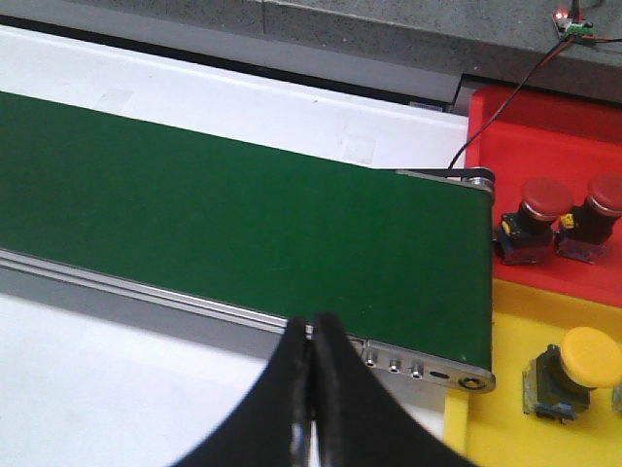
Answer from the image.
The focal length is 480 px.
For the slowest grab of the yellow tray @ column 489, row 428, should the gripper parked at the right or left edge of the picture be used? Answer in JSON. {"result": "left"}
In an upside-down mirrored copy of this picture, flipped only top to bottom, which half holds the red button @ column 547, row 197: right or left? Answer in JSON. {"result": "right"}
